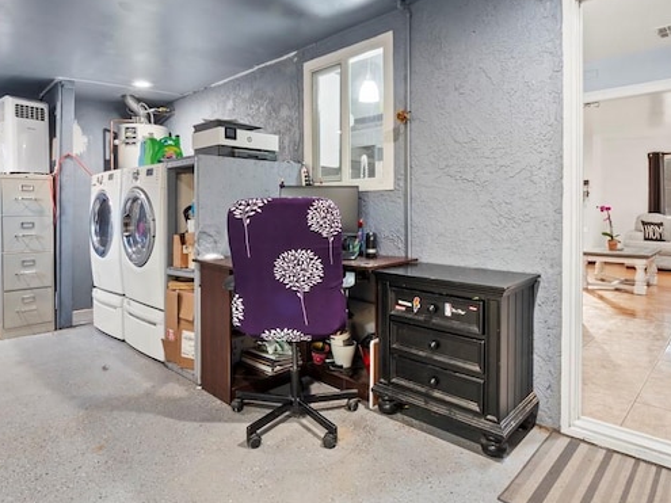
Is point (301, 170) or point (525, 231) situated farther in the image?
point (301, 170)

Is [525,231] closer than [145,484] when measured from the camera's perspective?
No

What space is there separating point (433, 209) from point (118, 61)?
3.05 m

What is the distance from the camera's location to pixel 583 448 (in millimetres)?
2163

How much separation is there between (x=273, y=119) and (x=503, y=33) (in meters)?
2.06

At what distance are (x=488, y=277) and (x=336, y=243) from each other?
801 mm

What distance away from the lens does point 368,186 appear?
3079 millimetres

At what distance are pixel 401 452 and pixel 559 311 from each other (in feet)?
3.50

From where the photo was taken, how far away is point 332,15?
2.87 metres

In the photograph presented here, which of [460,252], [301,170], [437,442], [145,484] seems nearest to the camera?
[145,484]

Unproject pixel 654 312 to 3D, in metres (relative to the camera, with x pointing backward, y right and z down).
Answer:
(-4.82, 3.41, 0.64)

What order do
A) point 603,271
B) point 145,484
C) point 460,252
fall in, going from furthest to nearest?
1. point 603,271
2. point 460,252
3. point 145,484

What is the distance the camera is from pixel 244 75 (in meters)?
4.06

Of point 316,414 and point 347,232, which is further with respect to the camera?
point 347,232

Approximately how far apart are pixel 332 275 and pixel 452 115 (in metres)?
1.26

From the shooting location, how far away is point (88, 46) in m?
3.32

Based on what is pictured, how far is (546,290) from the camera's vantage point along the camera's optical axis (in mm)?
2318

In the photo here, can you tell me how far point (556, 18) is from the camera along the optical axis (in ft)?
7.18

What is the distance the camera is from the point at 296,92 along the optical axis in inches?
140

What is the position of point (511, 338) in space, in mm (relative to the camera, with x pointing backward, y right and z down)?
(-2136, 843, 412)

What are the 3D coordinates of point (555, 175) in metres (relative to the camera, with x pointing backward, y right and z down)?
(-2.25, 1.12, -0.39)

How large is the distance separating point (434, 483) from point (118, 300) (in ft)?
9.74

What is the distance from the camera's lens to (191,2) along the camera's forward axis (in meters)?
2.66
